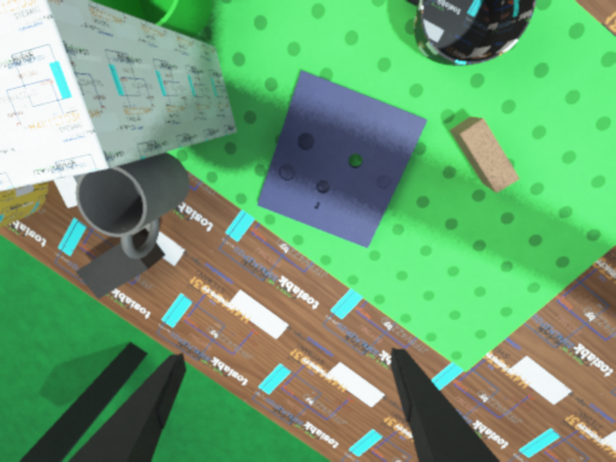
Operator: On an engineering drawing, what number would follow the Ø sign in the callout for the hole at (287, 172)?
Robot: 1.7 centimeters
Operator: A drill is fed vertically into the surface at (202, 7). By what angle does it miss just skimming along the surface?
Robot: 6 degrees
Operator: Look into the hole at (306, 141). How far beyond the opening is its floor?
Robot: 0.8 centimeters
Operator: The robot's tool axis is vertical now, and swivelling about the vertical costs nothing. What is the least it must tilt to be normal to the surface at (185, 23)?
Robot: 87 degrees
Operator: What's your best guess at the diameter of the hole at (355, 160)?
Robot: 1.5 centimeters
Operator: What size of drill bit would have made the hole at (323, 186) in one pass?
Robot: 1.4 centimeters
